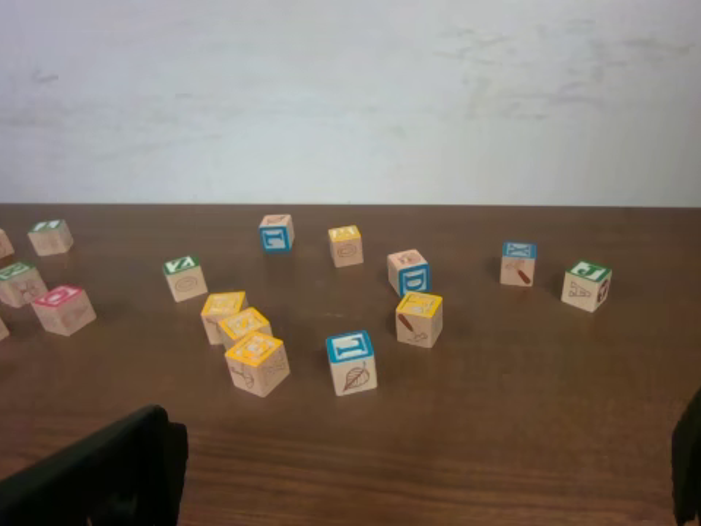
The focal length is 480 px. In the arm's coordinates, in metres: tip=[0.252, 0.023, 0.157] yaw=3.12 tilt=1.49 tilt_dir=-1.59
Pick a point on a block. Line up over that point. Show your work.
Block: pixel (348, 345)
Spot straight below the gripper: below the picture
Gap right in the picture ~ -0.048 m
Gap up in the picture ~ 0.198 m
Picture right, in the arm's axes = (cos(yaw), sin(yaw)) = (cos(3.12), sin(3.12)) = (-1.000, 0.022)
Picture up, in the arm's axes = (-sin(yaw), cos(yaw)) = (-0.022, -1.000)
Move = gap right * picture right + gap up * picture up = -0.048 * (-1.000, 0.022) + 0.198 * (-0.022, -1.000) = (0.044, -0.199) m
New position = tip + move = (0.252, 0.023) + (0.044, -0.199) = (0.296, -0.176) m
Distance to move = sqrt(0.044**2 + (-0.199)**2) = 0.204 m
Already lined up (within 0.02 m)? 0.204 >= 0.02, so no
